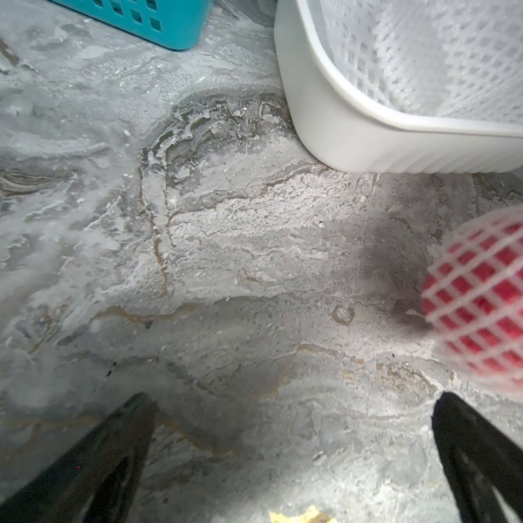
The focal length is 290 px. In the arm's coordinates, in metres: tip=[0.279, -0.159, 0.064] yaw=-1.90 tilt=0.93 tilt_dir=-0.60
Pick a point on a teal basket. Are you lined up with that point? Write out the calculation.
Teal basket: at (168, 22)
Spot straight below the gripper: (260, 404)
Offset right in the picture ~ -0.071 m
Offset up in the picture ~ 0.192 m
Picture right, in the arm's axes = (cos(yaw), sin(yaw)) = (cos(-1.90), sin(-1.90)) = (-0.323, -0.946)
Picture up, in the arm's axes = (-sin(yaw), cos(yaw)) = (0.946, -0.323)
Move = offset right * picture right + offset up * picture up = -0.071 * (-0.323, -0.946) + 0.192 * (0.946, -0.323) = (0.205, 0.005) m
New position = tip + move = (0.279, -0.159) + (0.205, 0.005) = (0.484, -0.154) m
Distance to move = sqrt(0.205**2 + 0.005**2) = 0.205 m
Lined up (within 0.02 m)? 0.205 >= 0.02, so no
